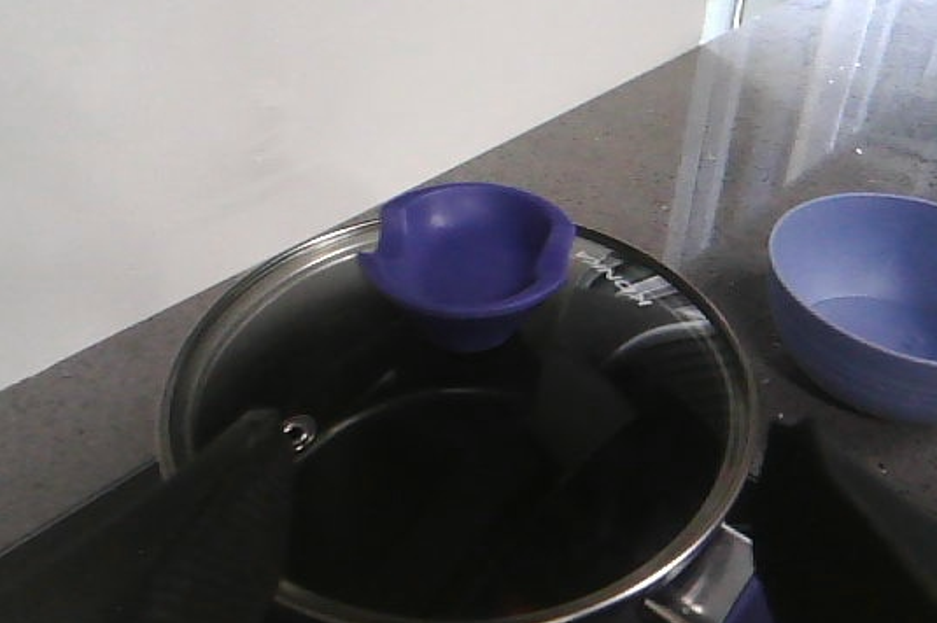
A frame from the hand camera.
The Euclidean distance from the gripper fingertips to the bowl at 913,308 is 446 millimetres.
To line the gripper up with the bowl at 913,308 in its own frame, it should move 226 millimetres right and 147 millimetres down.
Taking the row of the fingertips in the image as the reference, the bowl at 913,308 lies above it.
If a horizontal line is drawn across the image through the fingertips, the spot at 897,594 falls below it.
